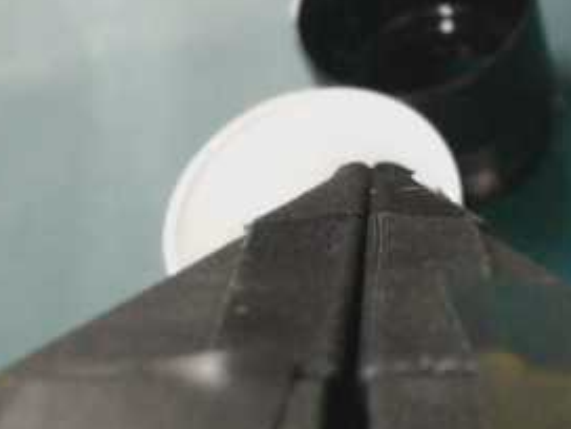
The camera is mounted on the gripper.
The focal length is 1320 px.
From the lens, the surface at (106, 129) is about 47.7 centimetres away.
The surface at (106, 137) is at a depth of 47.5 centimetres.
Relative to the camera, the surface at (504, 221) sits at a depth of 40.5 centimetres.
